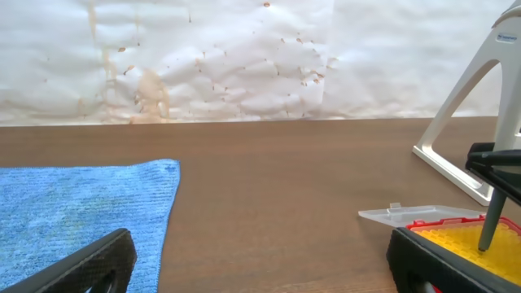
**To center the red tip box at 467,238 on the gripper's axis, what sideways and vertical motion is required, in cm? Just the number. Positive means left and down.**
(-20.5, 12.5)

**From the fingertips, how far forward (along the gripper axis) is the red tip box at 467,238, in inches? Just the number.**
5.4

